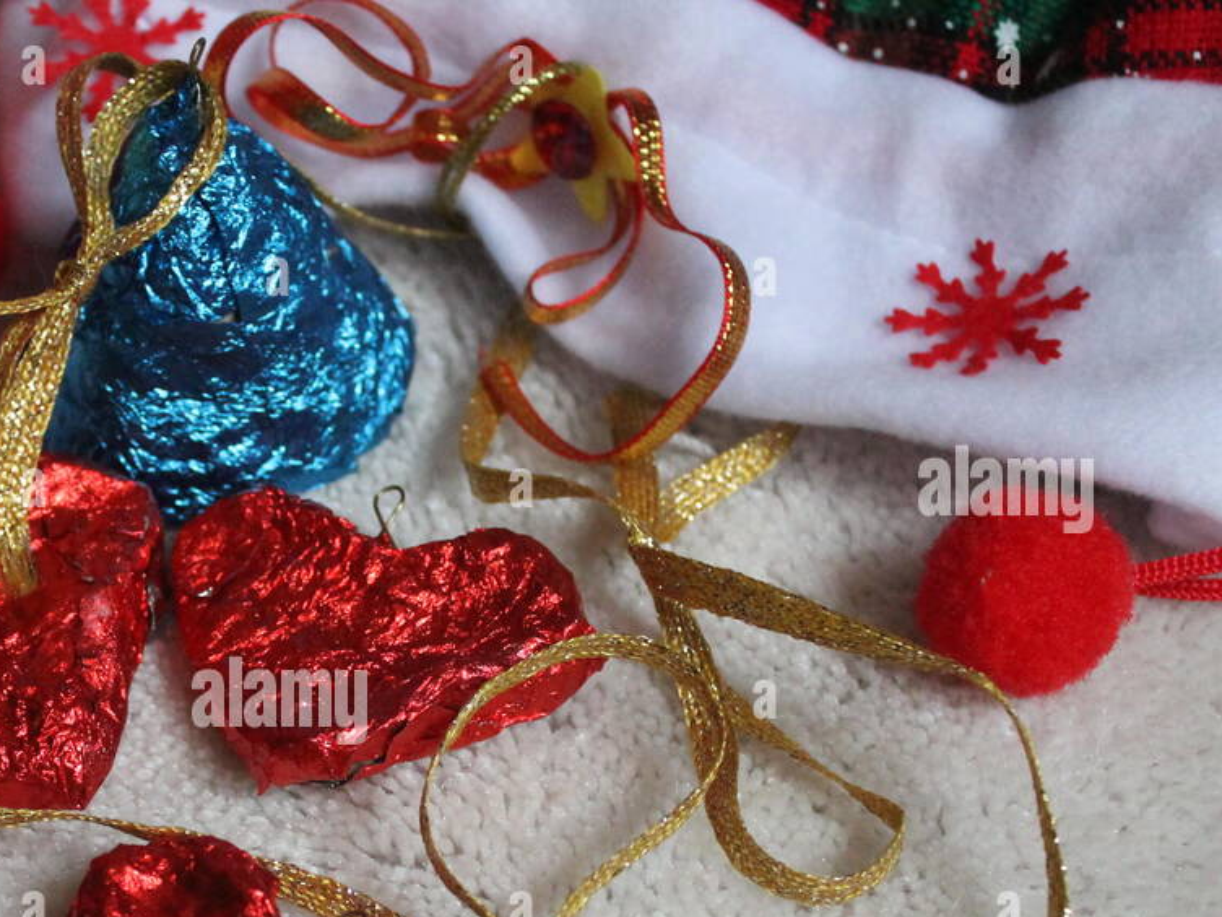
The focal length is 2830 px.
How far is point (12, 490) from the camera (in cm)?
45.1
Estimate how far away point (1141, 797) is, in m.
0.45
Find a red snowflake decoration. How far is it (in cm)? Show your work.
Location: (988, 314)
Opposite edges: (891, 329), (1084, 295)
Apparent span = sqrt((1084 - 891)^2 + (329 - 295)^2) = 196 px
True span ≈ 3.3 cm
Distance from the camera = focal length * true span / apparent span = 2830 * 3.3 / 196 = 47.6 cm
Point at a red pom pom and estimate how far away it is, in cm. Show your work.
Location: (1026, 592)
Opposite edges: (918, 599), (1130, 589)
Apparent span = sqrt((1130 - 918)^2 + (599 - 589)^2) = 212 px
True span ≈ 3.3 cm
Distance from the camera = focal length * true span / apparent span = 2830 * 3.3 / 212 = 44.1 cm
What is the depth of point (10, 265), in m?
0.51
